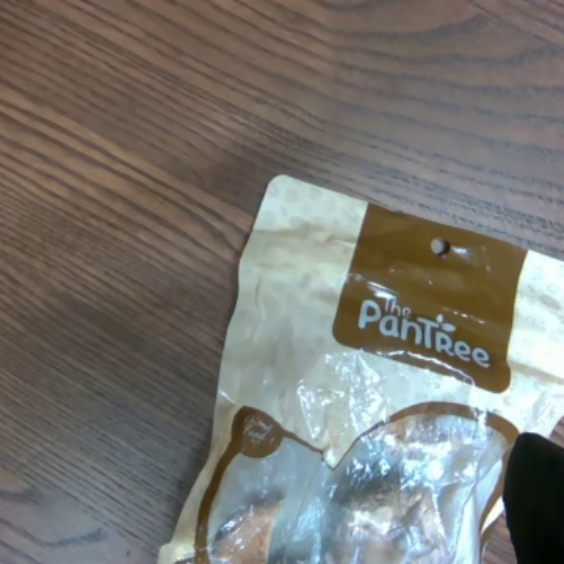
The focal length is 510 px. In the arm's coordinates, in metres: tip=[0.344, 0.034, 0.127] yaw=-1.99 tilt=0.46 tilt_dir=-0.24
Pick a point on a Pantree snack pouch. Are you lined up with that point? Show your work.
Pantree snack pouch: pixel (431, 315)
Spot straight below the gripper: (250, 362)
Gap right in the picture ~ 0.073 m
Gap up in the picture ~ 0.021 m
Picture right, in the arm's axes = (cos(yaw), sin(yaw)) = (cos(-1.99), sin(-1.99)) = (-0.407, -0.913)
Picture up, in the arm's axes = (-sin(yaw), cos(yaw)) = (0.913, -0.407)
Move = gap right * picture right + gap up * picture up = 0.073 * (-0.407, -0.913) + 0.021 * (0.913, -0.407) = (-0.011, -0.075) m
Target = tip + move = (0.344, 0.034) + (-0.011, -0.075) = (0.333, -0.041) m
Distance to move = sqrt((-0.011)**2 + (-0.075)**2) = 0.076 m
Lined up (within 0.02 m)? 0.076 >= 0.02, so no
